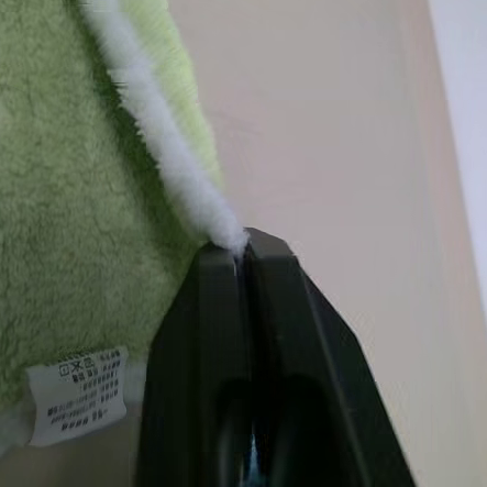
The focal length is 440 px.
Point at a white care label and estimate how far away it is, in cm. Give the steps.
Pixel: (76, 395)
Edges: (68, 359), (86, 433)
Span in pixels = sqrt((86 - 68)**2 + (433 - 359)**2) = 76 px
True span ~ 1.6 cm
Distance = focal length * true span / span in pixels = 440 * 1.6 / 76 = 9.3 cm
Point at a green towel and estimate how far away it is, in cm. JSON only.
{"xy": [167, 146], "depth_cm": 9.5}
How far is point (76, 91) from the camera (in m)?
0.09
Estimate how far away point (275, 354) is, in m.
0.06
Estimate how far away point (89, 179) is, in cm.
9.4
